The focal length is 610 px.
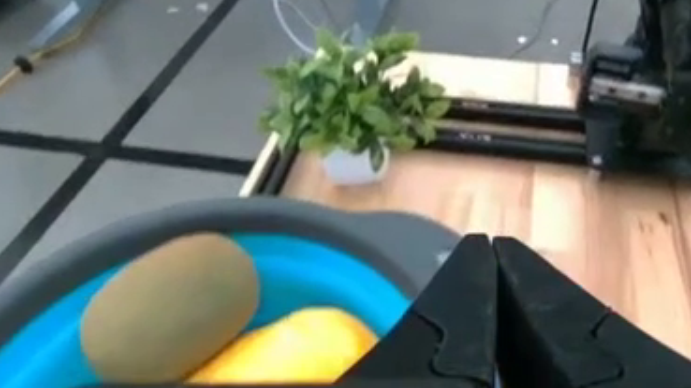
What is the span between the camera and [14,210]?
1872mm

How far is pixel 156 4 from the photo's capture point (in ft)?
8.77

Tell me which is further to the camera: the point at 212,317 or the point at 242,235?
the point at 242,235

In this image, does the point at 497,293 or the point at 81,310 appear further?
the point at 81,310

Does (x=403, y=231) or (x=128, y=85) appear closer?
(x=403, y=231)

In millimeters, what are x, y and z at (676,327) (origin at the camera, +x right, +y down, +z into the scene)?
(267, 108, 460)

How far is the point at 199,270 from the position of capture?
25.2cm

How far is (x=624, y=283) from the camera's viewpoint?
494mm

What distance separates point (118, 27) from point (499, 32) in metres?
1.53

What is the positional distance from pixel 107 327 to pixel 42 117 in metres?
2.15

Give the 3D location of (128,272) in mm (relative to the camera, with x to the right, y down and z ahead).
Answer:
(-84, 31, 257)

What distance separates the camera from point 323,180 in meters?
0.62

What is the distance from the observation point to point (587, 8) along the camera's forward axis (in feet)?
8.16

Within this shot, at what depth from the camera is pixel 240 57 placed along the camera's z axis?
7.668 feet

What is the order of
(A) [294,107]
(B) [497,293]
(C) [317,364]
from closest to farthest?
(B) [497,293]
(C) [317,364]
(A) [294,107]

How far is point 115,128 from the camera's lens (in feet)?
6.90

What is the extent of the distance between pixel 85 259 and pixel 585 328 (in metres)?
0.25

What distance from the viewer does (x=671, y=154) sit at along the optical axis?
22.42 inches

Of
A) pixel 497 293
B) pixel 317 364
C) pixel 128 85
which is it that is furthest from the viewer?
pixel 128 85

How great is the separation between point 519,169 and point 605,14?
2.18 m

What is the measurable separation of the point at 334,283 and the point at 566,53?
7.360 ft

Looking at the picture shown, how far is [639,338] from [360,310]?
0.21 m

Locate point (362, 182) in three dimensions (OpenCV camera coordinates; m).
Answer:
(0.019, -0.012, 0.608)
